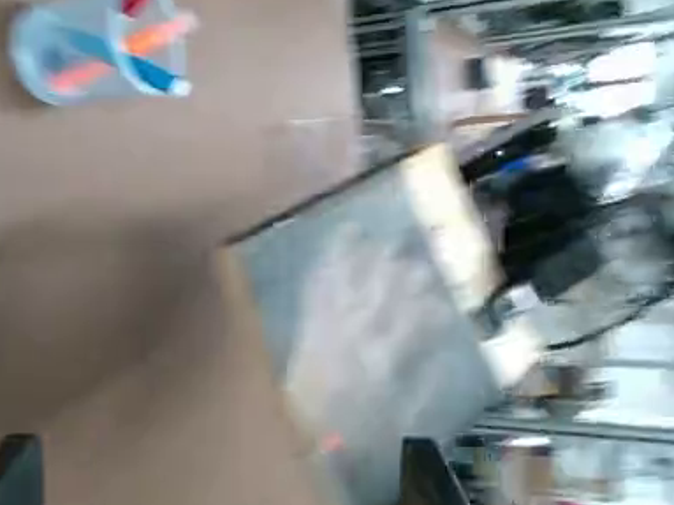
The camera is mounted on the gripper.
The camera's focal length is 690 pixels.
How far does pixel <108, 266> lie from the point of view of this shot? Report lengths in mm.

600 millimetres.

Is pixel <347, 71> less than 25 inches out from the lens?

Nope.

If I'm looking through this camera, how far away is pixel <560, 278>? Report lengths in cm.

50.8 centimetres.

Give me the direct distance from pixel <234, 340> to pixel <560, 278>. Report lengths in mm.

428 millimetres.

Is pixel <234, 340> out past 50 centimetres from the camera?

Yep.

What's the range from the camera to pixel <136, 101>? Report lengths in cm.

64.4 centimetres.

